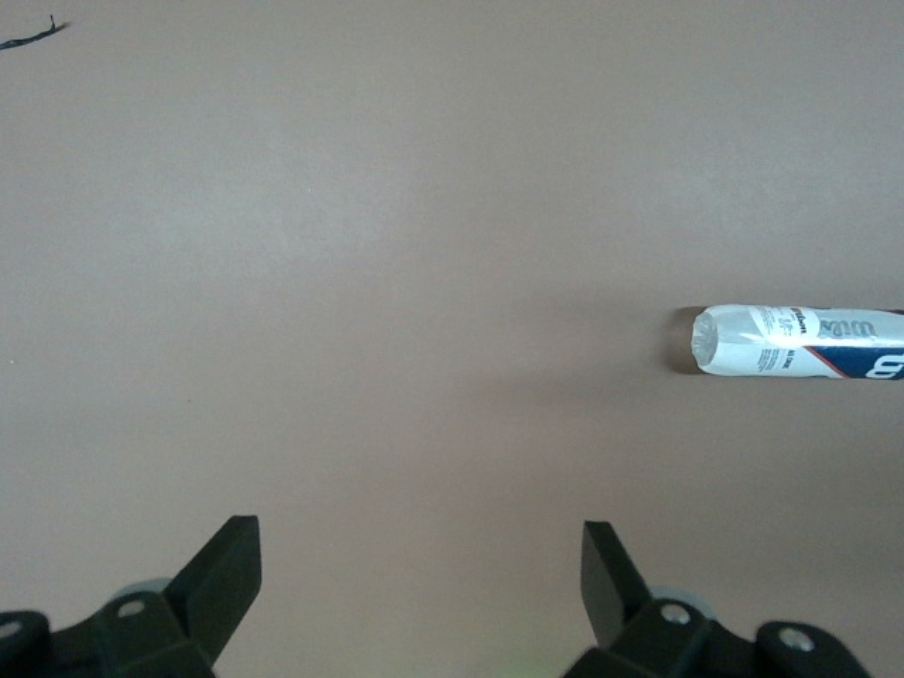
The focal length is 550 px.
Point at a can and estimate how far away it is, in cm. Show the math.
Position in the image: (798, 343)
Edge pixels: (795, 376), (797, 307)
Apparent size = √((797 - 795)² + (376 - 307)²) = 69 px
True size ≈ 7.1 cm
Distance from the camera = focal length × true size / apparent size = 550 × 7.1 / 69 = 56.6 cm
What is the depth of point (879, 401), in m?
0.634
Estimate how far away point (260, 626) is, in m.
0.663
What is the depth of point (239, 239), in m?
0.587
